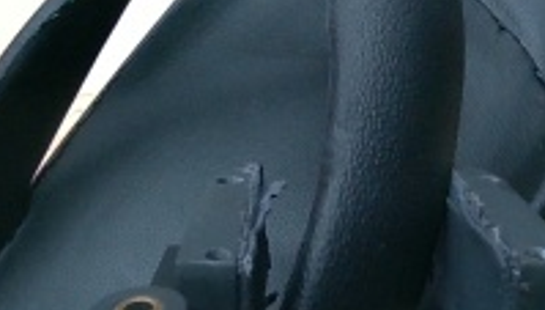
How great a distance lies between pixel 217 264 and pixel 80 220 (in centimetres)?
10.2

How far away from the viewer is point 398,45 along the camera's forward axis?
8.0 centimetres

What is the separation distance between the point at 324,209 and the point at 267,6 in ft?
0.358

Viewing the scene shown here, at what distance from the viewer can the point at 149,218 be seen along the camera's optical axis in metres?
0.153

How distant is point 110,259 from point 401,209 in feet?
0.309

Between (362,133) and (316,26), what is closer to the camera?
(362,133)

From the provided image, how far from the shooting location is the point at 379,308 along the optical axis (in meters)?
0.077

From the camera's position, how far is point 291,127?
151 millimetres

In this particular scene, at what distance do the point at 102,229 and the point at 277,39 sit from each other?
0.070 meters

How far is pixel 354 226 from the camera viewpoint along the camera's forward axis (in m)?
0.076

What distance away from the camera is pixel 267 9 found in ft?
0.568

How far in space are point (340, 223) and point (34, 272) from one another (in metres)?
0.111

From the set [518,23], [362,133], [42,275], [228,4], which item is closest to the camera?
[362,133]

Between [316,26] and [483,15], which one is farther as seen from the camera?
[316,26]

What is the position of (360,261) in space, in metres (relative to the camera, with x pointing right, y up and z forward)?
(0.011, -0.014, 0.076)

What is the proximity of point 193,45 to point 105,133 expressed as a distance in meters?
0.036

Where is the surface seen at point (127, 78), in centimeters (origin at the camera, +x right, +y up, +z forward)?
(-4.2, 2.2, 17.8)

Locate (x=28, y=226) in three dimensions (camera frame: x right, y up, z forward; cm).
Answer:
(-6.7, -2.0, 16.7)

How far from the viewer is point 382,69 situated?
3.12 inches

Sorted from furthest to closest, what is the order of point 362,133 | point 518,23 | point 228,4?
1. point 228,4
2. point 518,23
3. point 362,133

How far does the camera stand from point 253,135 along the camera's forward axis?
15.5cm

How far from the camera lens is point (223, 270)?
0.231ft

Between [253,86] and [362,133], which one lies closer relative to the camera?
[362,133]
